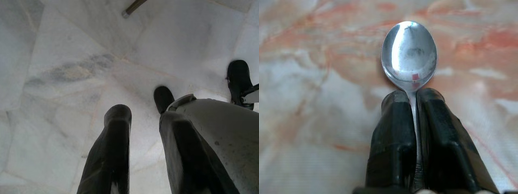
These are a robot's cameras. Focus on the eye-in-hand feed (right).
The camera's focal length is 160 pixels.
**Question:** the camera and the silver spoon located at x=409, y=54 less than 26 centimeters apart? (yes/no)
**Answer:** yes

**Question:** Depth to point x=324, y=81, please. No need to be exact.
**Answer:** 13 centimeters.

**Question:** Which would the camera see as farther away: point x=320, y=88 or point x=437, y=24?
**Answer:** I'd go with point x=437, y=24.

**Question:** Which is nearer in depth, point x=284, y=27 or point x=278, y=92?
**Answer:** The closer one is point x=278, y=92.

